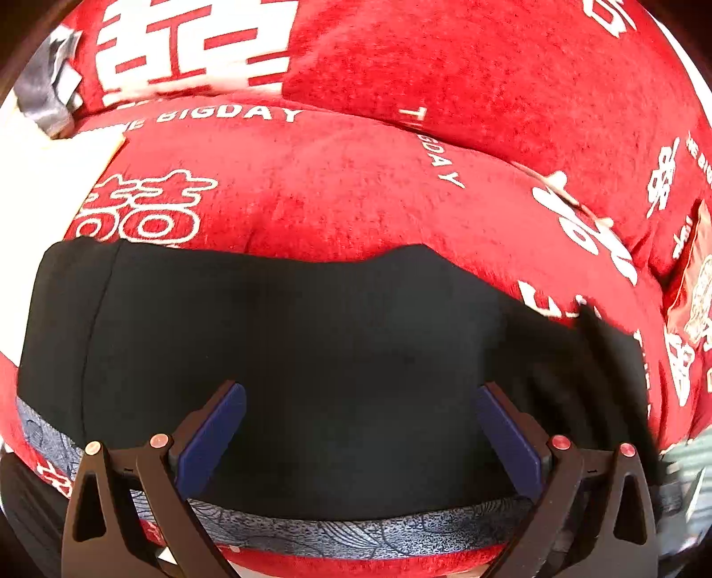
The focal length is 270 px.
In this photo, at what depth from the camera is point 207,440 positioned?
74 mm

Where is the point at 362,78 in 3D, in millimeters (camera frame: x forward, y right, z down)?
(260, 5, -284)

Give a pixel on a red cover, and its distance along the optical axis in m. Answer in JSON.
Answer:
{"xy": [378, 187], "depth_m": 0.254}

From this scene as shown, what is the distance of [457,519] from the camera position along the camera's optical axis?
0.13m

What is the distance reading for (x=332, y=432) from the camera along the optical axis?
0.452ft

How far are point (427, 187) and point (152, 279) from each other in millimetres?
267

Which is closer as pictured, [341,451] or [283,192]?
[341,451]

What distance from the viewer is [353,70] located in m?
0.25

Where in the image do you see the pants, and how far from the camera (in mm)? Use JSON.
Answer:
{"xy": [289, 356], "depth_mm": 150}

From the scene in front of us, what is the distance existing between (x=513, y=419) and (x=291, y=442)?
110mm

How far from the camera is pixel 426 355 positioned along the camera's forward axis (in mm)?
164

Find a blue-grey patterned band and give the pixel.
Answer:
(356, 531)

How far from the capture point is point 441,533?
122 millimetres

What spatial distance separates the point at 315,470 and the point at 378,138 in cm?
35.5

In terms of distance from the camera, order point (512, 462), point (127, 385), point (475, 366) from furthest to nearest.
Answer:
1. point (475, 366)
2. point (127, 385)
3. point (512, 462)

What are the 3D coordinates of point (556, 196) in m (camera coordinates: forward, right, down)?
(0.360, 0.346, -0.189)

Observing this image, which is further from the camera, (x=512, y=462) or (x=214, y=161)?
(x=214, y=161)

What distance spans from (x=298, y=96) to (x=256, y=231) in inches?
9.24

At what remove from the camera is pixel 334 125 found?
303 millimetres

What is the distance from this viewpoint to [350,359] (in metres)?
0.16
